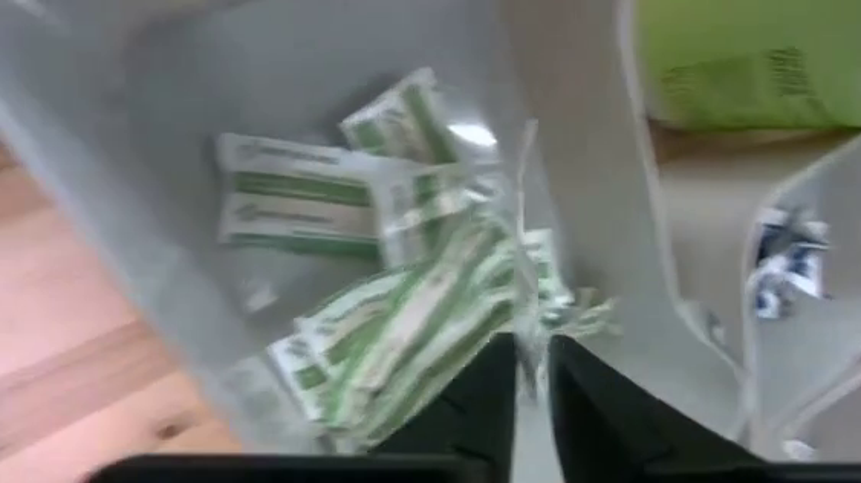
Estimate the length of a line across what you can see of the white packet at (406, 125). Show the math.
True span: about 3.3 cm
Edge pixels: (348, 143), (443, 114)
Apparent span = sqrt((443 - 348)^2 + (143 - 114)^2) = 99 px
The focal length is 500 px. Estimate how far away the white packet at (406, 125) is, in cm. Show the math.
Depth = focal length * true span / apparent span = 500 * 3.3 / 99 = 16.7 cm
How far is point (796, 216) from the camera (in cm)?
29.5
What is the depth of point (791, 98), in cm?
16.6
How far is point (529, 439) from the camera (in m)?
0.192
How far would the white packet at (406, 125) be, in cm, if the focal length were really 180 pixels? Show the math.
Depth = focal length * true span / apparent span = 180 * 3.3 / 99 = 6.0 cm
